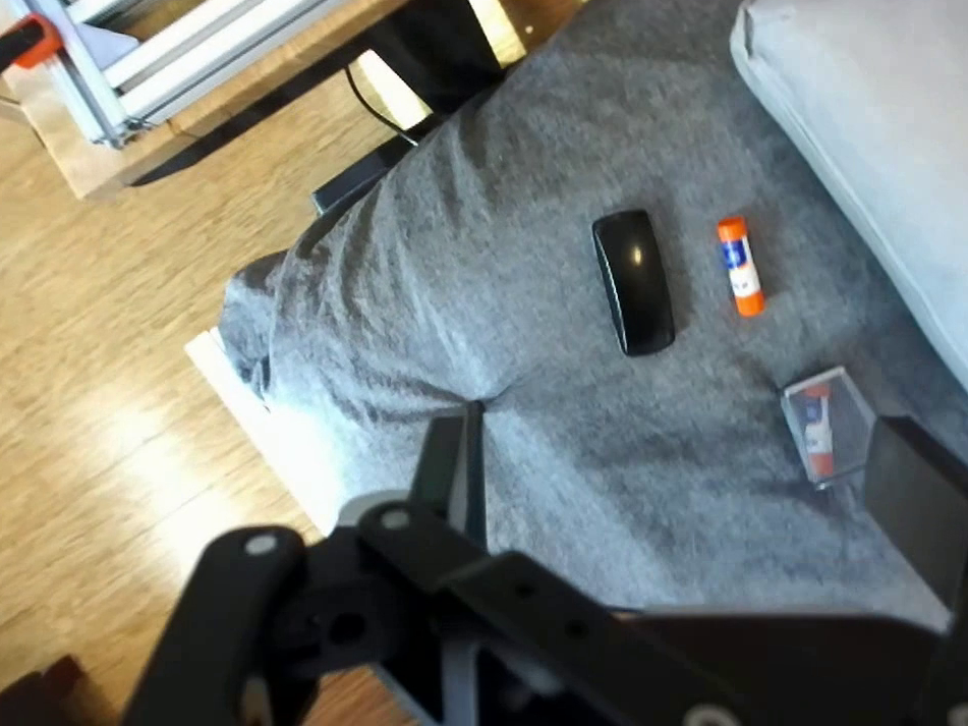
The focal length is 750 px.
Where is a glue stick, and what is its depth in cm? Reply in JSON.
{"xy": [733, 233], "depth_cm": 75.9}
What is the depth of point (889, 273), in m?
0.71
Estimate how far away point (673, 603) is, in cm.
90.2
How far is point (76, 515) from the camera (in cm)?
147.9
